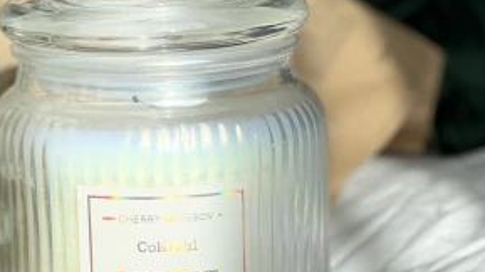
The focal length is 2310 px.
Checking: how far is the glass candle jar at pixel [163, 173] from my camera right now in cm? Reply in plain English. That's 65.4 cm.
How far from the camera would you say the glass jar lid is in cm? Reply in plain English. It's roughly 67.5 cm from the lens.
